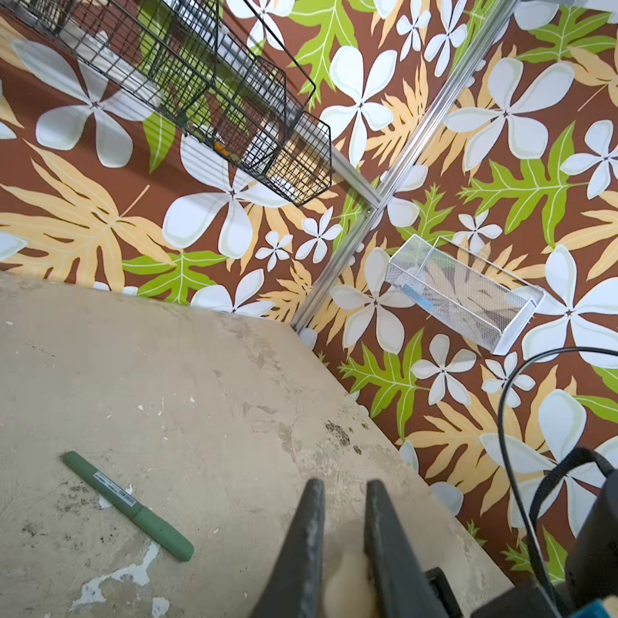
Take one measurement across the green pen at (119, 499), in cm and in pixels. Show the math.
True span ≈ 13.9 cm
Edge pixels: (62, 455), (191, 555)
Apparent span = √((191 - 62)² + (555 - 455)²) = 163 px
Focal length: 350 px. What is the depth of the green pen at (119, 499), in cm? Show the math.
Distance = focal length × true span / apparent span = 350 × 13.9 / 163 = 29.8 cm
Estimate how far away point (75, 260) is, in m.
0.524
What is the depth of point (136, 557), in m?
0.282
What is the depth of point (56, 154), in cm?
44.1
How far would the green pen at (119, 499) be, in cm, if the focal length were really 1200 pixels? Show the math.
Distance = focal length × true span / apparent span = 1200 × 13.9 / 163 = 102.3 cm
